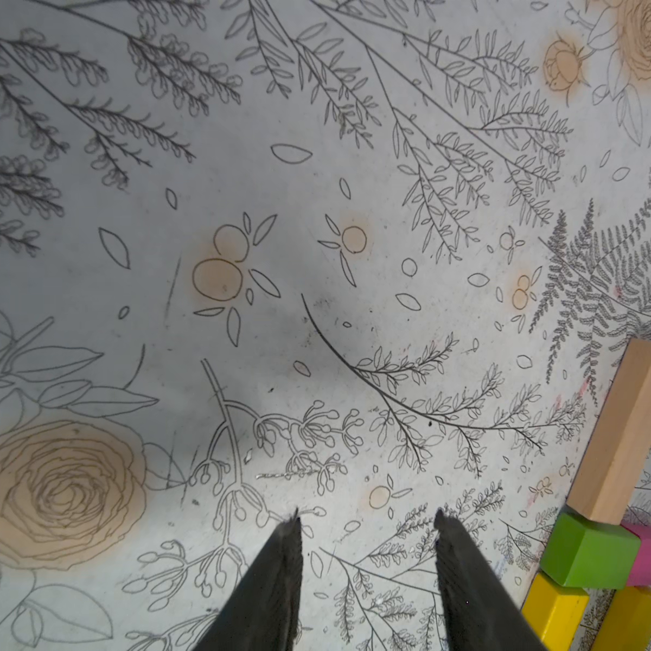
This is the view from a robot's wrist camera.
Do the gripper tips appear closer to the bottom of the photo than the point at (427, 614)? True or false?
false
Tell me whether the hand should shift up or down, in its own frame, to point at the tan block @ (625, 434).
down
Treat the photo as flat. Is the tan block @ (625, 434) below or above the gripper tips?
above
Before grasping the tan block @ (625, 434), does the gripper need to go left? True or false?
false
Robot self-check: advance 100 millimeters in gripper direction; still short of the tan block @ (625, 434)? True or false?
false
